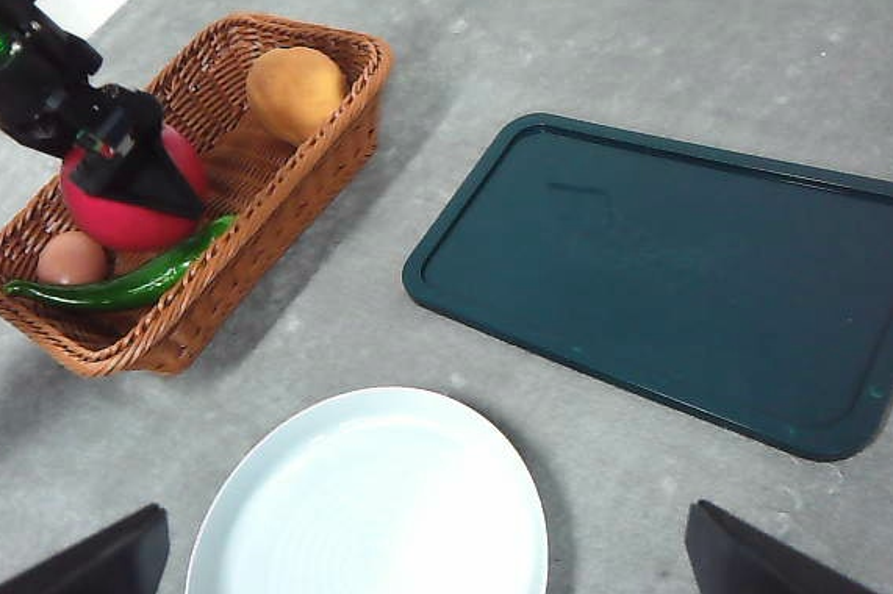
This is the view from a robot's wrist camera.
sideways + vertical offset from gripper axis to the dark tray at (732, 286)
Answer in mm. Right by 159 mm; down by 28 mm
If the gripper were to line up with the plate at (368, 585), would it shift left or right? Left
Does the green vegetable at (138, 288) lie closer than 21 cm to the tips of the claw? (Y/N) N
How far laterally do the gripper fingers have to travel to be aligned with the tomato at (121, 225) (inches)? Left by 7.8 in
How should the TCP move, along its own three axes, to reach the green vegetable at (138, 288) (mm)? Left by 188 mm; down by 53 mm; forward by 342 mm
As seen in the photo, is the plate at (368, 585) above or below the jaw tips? Below
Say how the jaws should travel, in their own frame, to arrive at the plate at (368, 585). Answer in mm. Left by 29 mm; down by 158 mm; forward by 178 mm
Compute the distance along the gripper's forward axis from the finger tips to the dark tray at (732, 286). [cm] Approximately 25.3 cm
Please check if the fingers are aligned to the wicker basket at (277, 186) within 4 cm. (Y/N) N
